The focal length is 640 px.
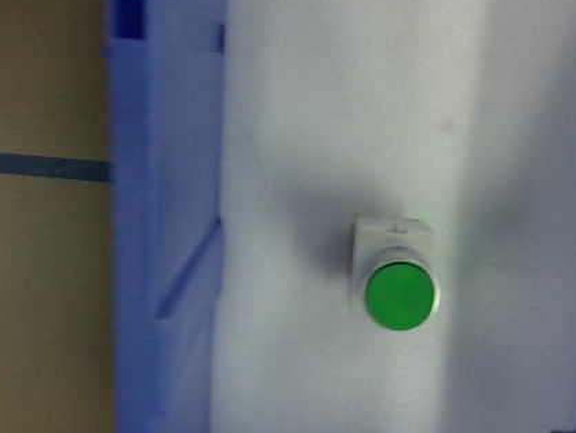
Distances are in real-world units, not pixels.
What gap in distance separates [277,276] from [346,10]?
0.13 meters

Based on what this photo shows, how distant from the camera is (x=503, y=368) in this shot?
1.045 feet

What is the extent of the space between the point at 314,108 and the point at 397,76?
40 mm

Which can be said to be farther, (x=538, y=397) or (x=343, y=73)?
(x=538, y=397)

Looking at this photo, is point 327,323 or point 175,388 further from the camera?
point 327,323

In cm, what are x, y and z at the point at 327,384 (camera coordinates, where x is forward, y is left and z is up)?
(32.3, -2.0, -8.5)

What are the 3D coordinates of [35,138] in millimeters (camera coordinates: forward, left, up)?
(305, 120, 37)

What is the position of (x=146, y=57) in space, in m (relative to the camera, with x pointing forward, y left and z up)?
(0.174, 0.038, 0.043)

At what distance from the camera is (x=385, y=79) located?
288mm

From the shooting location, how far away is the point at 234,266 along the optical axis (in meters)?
0.31

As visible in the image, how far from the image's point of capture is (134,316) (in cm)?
19.7

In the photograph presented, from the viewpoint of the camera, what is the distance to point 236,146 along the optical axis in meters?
0.30

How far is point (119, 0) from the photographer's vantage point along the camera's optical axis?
170mm

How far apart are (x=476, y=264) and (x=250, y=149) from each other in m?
0.12

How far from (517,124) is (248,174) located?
12.6 centimetres

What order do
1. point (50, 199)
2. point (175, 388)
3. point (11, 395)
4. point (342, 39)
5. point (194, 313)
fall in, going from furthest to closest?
1. point (11, 395)
2. point (50, 199)
3. point (342, 39)
4. point (194, 313)
5. point (175, 388)

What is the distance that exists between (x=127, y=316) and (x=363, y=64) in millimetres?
157

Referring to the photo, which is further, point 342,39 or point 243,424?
point 243,424

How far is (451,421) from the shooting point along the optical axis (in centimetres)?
32.6

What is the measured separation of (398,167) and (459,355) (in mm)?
101

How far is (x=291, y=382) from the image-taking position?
0.32 m

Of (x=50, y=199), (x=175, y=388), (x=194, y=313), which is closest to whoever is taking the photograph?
(x=175, y=388)

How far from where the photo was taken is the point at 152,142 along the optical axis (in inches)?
7.16
